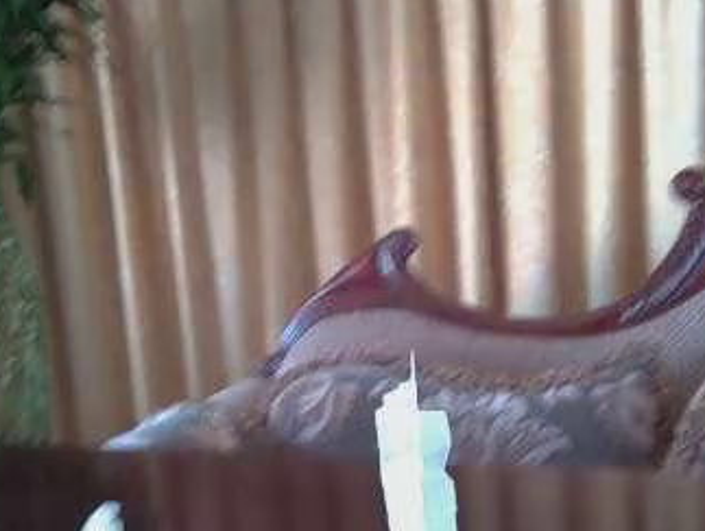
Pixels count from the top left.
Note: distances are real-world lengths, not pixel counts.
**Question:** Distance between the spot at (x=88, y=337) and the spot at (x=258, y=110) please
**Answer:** 0.90 metres

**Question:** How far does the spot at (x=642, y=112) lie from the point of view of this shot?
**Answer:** 2.05 metres

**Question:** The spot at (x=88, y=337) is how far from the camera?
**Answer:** 2.69 metres

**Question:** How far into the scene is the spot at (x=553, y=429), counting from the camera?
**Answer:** 1.37 metres

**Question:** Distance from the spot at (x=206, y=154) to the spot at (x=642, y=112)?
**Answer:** 1.19 metres

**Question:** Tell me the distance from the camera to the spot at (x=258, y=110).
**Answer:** 2.43 metres

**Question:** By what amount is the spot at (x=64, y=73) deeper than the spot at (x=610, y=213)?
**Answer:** 0.48 metres

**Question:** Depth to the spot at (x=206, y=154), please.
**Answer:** 2.50 metres

